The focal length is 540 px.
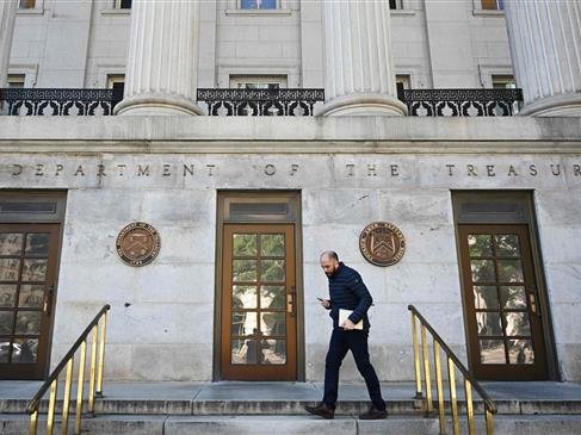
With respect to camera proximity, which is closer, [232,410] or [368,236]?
[232,410]

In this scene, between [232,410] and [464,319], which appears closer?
[232,410]

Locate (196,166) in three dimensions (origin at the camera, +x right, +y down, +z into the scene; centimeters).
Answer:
(-163, -89, 917)

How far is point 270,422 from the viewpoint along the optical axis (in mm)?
5873

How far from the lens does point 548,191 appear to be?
30.9ft

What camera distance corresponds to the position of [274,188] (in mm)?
9136

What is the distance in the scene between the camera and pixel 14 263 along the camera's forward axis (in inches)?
347

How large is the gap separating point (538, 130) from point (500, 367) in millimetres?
4057

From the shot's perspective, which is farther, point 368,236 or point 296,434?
point 368,236

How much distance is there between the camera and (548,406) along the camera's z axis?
6644 millimetres

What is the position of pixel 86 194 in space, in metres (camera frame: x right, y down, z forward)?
(-3.46, -0.39, 8.89)

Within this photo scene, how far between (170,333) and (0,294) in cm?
299

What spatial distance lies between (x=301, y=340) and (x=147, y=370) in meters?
2.47

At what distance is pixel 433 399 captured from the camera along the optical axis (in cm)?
706

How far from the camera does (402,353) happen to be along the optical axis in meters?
8.55

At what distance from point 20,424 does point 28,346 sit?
10.2 ft

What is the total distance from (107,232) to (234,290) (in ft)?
7.60

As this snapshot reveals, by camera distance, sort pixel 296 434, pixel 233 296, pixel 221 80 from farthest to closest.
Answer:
pixel 221 80 → pixel 233 296 → pixel 296 434

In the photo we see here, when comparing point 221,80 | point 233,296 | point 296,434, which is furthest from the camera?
point 221,80

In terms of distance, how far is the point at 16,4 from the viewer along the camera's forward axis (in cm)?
1091

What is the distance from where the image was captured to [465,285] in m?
9.17

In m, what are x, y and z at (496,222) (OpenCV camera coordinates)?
(3.51, 0.08, 9.44)

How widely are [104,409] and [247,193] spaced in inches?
169
